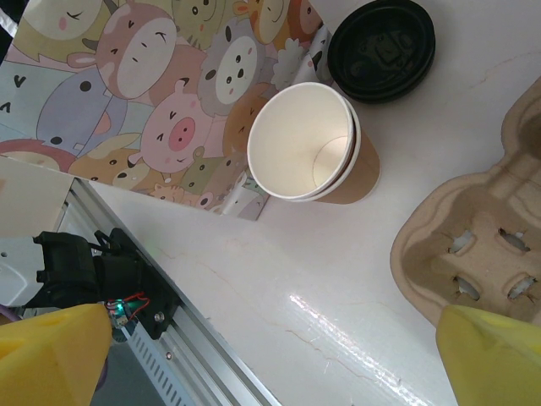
the spot at (271, 131) camera distance - 27.5 cm
the spot at (505, 390) camera distance - 6.9 cm
the spot at (471, 235) camera distance - 24.7 cm
